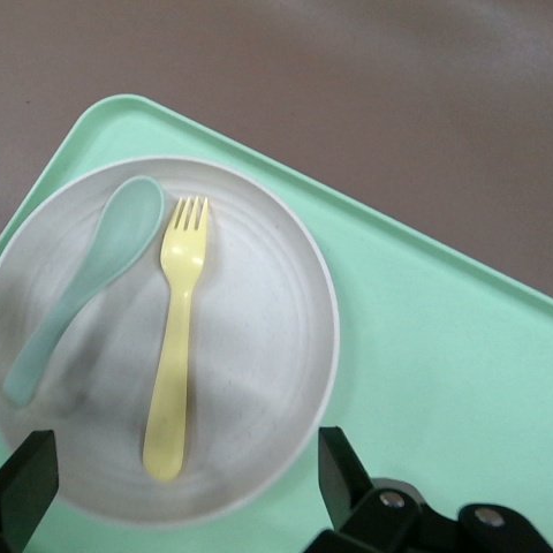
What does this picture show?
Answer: A light grey plate with a pale teal spoon and a yellow fork on it sits on a mint green tray on a brown surface, with black gripper jaws at the bottom edge.
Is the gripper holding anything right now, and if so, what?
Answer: No, it looks empty
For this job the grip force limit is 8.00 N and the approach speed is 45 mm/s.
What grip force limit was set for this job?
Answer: The grip force limit is 8.00 N.
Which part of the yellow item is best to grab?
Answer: The middle of its handle
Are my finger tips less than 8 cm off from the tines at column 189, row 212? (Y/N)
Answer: N
